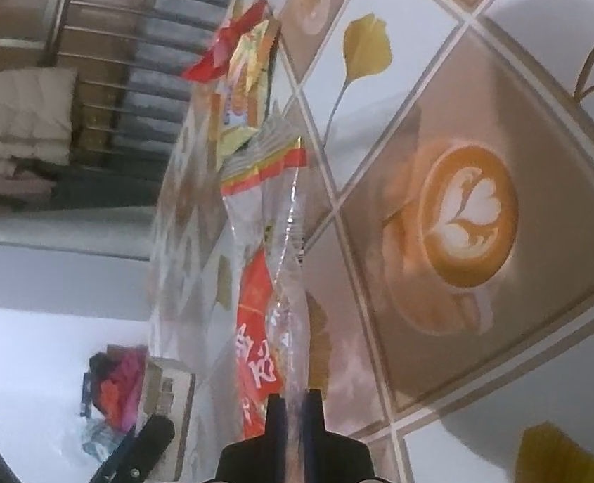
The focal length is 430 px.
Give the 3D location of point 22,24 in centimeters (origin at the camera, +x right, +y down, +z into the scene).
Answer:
(-151.2, -127.9, 186.0)

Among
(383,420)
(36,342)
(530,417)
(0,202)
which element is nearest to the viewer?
(530,417)

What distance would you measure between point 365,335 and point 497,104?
0.322 ft

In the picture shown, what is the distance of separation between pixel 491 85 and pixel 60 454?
6.154 ft

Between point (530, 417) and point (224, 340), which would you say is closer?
point (530, 417)

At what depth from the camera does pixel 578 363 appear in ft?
0.28

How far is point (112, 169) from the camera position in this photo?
2583 millimetres

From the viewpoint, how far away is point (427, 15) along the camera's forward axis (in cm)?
15.4

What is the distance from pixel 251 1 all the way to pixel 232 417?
393mm

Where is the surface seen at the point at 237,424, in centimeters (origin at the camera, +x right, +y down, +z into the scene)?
(-4.2, 12.5, 27.9)

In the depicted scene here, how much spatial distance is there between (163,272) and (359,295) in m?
0.48

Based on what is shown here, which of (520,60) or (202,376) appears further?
(202,376)

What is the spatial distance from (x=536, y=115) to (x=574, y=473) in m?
0.10

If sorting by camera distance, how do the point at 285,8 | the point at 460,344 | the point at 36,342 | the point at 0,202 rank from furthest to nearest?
the point at 0,202, the point at 36,342, the point at 285,8, the point at 460,344

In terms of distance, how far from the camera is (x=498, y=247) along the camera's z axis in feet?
0.38

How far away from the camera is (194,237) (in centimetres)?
45.6

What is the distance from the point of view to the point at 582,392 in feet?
0.27

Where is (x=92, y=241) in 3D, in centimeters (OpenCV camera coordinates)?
(-78.9, -2.0, 155.7)

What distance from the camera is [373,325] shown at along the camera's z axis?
6.35 inches

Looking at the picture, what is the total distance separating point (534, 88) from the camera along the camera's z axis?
0.11 metres

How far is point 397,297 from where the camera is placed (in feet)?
0.50

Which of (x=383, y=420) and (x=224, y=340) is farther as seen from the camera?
(x=224, y=340)

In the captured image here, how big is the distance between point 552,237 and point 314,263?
0.13m
